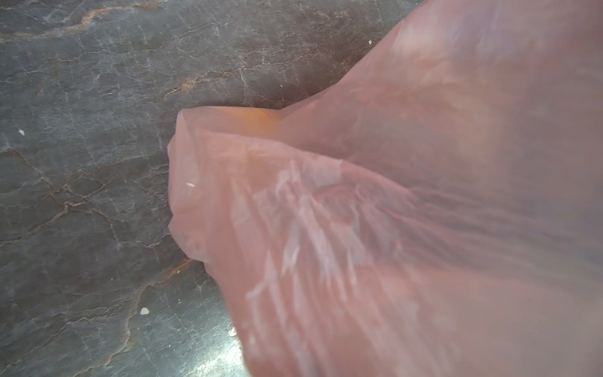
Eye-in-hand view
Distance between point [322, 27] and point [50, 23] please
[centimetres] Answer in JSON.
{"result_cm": 30.5}

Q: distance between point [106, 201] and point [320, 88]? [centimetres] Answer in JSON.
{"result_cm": 26.3}

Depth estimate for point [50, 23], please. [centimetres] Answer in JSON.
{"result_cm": 21.1}

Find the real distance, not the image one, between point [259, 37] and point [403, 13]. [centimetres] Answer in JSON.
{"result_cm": 26.6}

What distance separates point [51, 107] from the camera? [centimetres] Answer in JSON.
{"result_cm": 19.7}

